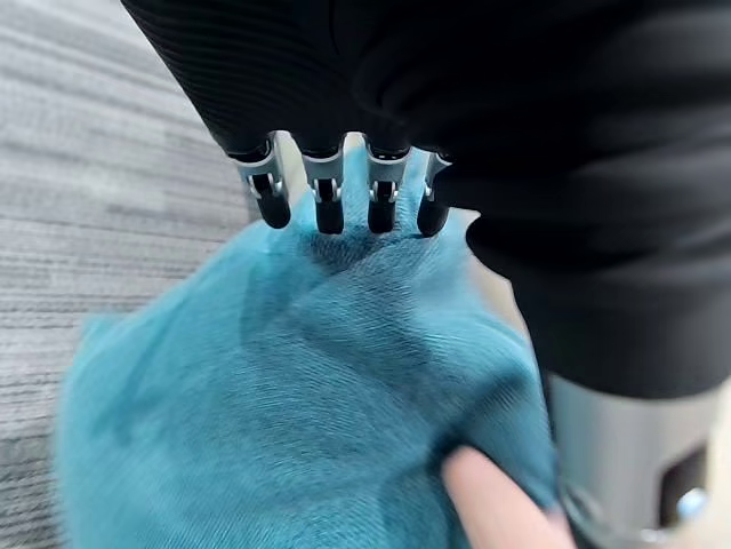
point column 401, row 263 observed depth - 6.9 in
point column 545, row 426 to point column 659, row 294 straight line - 4.4 in
straight-line distance point column 401, row 263 to point column 308, row 108 - 3.8 in
farther object (point column 545, row 426 | point column 308, row 58) - point column 545, row 426
farther from viewpoint point column 308, row 108 vs point column 659, row 294 - point column 308, row 108
range to point column 643, row 502 - 2.7 in
distance camera to point column 640, row 501 - 2.8 in
